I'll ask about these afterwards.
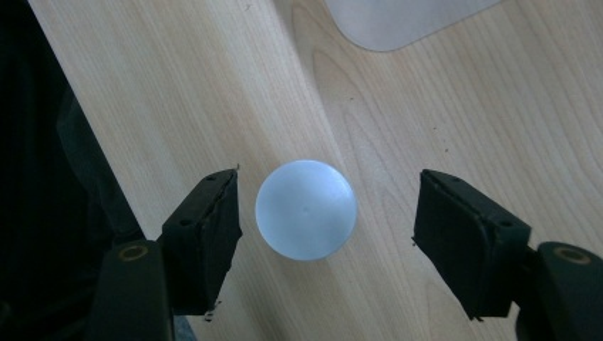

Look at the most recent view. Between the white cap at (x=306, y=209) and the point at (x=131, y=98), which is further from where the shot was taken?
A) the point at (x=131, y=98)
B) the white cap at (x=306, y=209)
A
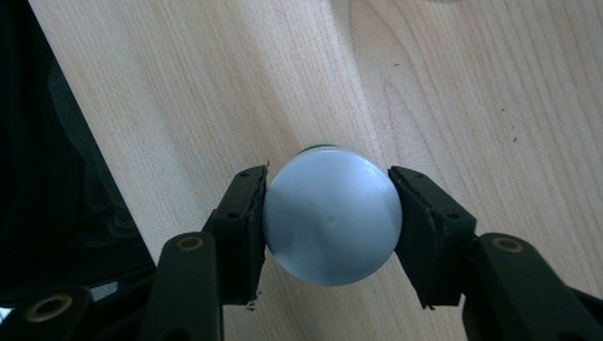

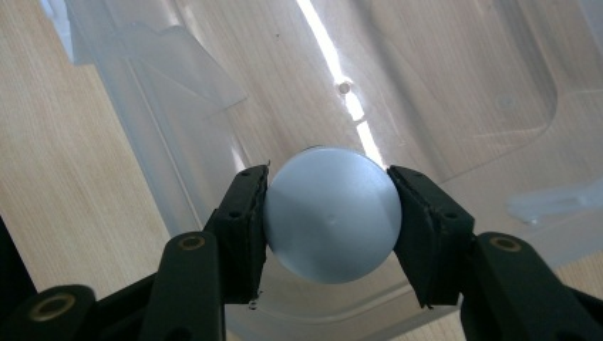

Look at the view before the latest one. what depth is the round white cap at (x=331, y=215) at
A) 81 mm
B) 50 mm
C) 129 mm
A
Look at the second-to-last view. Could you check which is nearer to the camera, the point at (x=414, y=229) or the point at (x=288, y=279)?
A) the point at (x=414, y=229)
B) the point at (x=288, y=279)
A
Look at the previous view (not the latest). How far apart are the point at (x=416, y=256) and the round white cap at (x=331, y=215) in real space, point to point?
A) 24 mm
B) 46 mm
A
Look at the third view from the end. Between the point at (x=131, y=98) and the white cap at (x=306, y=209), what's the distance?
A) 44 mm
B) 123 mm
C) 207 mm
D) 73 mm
B
